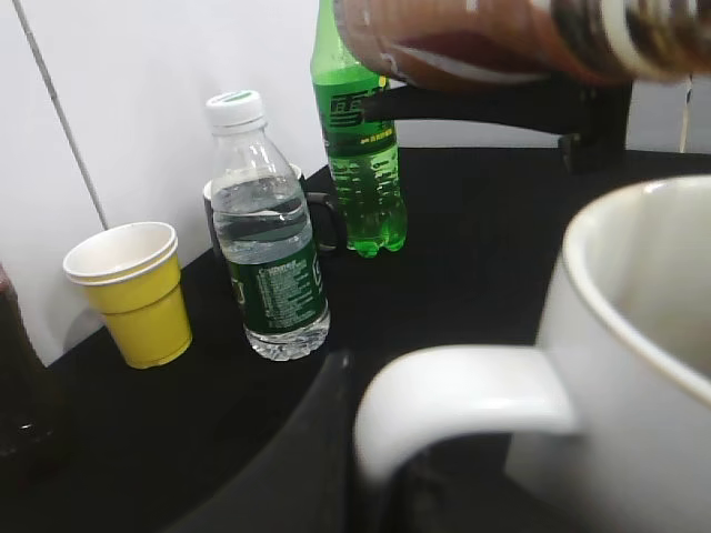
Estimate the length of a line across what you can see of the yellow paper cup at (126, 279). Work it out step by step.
Actual span ≈ 10.4 cm
Edge pixels: (114, 228), (149, 367)
Span in pixels = √((149 − 114)² + (367 − 228)²) = 143 px
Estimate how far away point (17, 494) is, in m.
0.298
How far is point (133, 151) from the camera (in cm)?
45.9
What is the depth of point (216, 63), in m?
0.535
